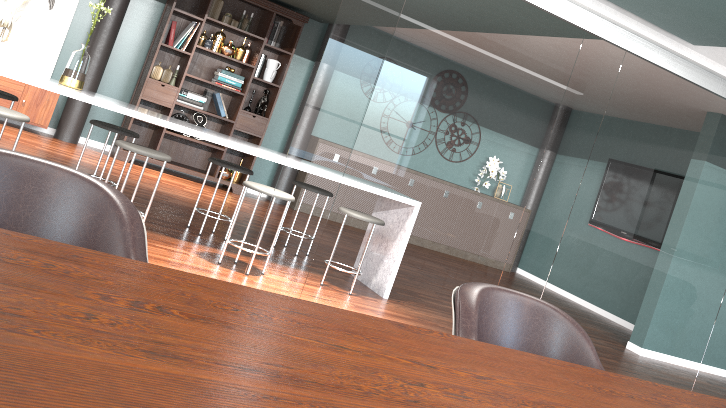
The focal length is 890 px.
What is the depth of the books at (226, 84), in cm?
917.3
